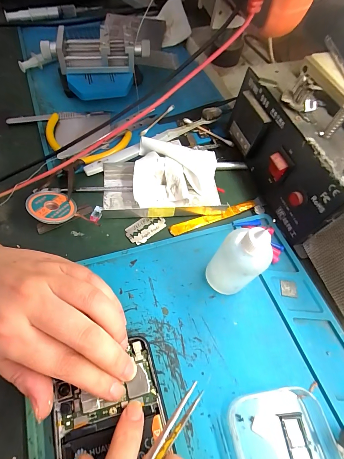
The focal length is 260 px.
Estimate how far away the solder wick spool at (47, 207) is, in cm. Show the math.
Opposite edges: (25, 201), (75, 213)
Real size ~ 5.1 cm
Size in pixels = sqrt((75 - 25)**2 + (213 - 201)**2) = 51 px
Depth = focal length * real size / size in pixels = 260 * 5.1 / 51 = 26.0 cm
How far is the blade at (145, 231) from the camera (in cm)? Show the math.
Opposite edges: (130, 241), (164, 218)
Real size ~ 4.1 cm
Size in pixels = sqrt((164 - 130)**2 + (241 - 218)**2) = 41 px
Depth = focal length * real size / size in pixels = 260 * 4.1 / 41 = 26.0 cm
